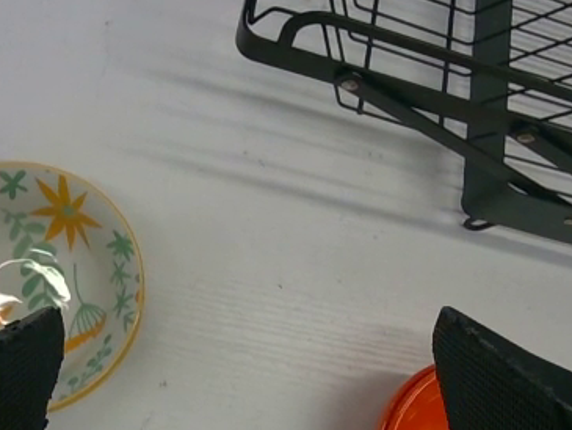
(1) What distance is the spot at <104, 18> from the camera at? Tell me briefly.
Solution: Around 15.9in.
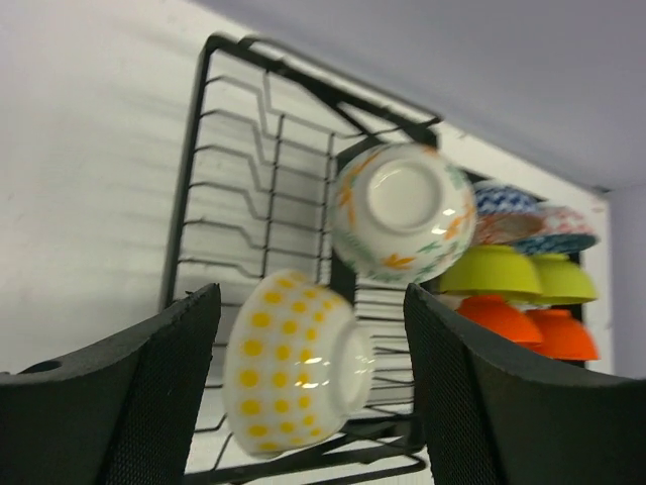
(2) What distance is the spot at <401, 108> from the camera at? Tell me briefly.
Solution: Around 19.6in.
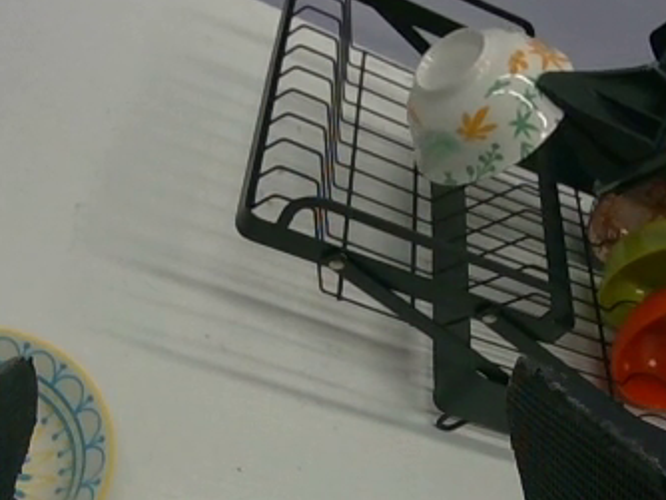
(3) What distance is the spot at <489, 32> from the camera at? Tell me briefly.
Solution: Around 19.9in.
